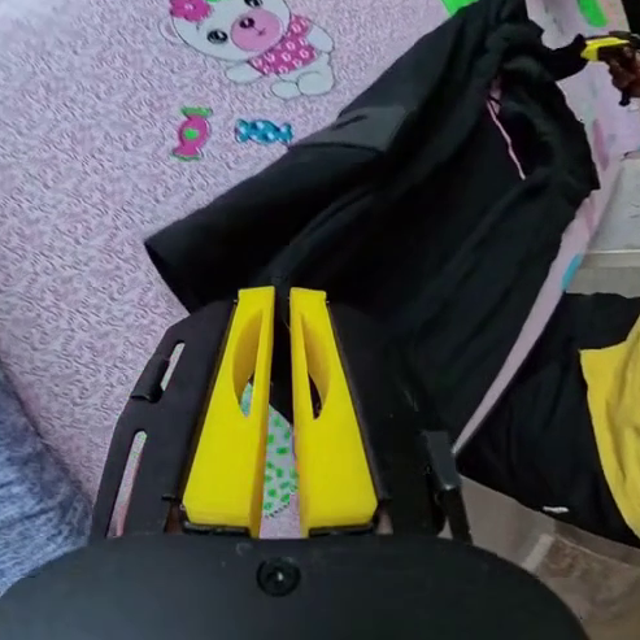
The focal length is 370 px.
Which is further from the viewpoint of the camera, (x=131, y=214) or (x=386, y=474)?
(x=131, y=214)

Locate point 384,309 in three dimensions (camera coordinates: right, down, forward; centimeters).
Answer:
(5.4, -0.8, 30.0)

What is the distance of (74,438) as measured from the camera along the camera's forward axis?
7.24 inches

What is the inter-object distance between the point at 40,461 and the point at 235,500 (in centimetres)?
15.5

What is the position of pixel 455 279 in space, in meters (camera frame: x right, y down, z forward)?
(0.128, -0.037, 0.332)

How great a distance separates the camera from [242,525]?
6.2cm

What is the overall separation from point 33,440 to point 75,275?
9.6cm

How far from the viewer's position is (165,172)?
0.679ft

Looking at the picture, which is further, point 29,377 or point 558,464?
point 558,464

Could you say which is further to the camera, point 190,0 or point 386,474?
point 190,0

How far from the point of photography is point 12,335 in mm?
162

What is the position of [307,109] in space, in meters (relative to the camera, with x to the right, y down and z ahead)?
(-0.008, -0.164, 0.258)

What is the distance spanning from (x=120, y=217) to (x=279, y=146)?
0.126 metres

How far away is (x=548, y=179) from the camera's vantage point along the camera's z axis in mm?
428

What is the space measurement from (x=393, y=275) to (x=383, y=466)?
24.5 cm

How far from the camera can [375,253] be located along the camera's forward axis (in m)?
0.290

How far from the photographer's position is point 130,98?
188mm

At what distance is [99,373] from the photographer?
192 millimetres

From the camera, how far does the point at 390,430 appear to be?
79mm

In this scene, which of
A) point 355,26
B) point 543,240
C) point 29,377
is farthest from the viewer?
point 543,240

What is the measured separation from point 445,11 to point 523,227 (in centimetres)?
30.2

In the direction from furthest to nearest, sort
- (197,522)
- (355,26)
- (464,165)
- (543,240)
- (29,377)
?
(543,240)
(464,165)
(355,26)
(29,377)
(197,522)

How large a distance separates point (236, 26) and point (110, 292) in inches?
8.67
